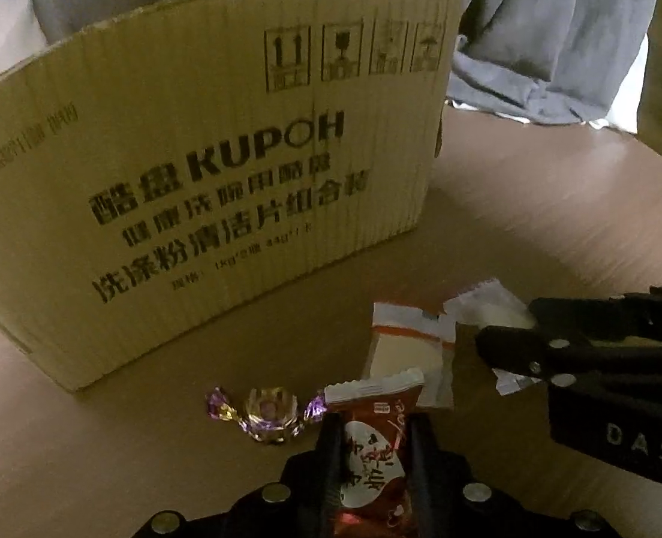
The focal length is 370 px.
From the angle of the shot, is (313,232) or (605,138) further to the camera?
(605,138)

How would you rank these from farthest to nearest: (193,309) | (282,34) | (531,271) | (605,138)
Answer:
(605,138), (531,271), (193,309), (282,34)

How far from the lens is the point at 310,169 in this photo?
153 millimetres

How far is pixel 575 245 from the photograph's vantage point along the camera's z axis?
23.1cm

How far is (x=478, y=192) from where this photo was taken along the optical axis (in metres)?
0.27

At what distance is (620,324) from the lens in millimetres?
119

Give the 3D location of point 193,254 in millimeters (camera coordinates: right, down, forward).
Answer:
(-58, -7, 149)

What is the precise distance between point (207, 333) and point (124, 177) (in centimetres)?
9.5

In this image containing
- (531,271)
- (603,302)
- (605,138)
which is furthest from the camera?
(605,138)

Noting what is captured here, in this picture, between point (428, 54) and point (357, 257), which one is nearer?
point (428, 54)

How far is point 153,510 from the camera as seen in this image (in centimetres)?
11.9

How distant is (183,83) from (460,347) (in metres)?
0.16

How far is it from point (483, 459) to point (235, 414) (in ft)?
0.35

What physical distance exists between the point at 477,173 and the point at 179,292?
0.814 feet

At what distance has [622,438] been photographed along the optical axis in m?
0.06

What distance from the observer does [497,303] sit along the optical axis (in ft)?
0.56

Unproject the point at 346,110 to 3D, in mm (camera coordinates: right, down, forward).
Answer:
(5, -65, 141)

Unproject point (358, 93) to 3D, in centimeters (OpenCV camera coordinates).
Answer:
(0.9, -7.1, 13.7)

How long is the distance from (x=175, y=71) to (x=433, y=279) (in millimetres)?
166

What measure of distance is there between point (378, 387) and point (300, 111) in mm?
104

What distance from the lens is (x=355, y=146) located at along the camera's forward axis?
157 millimetres

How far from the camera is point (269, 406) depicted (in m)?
0.14
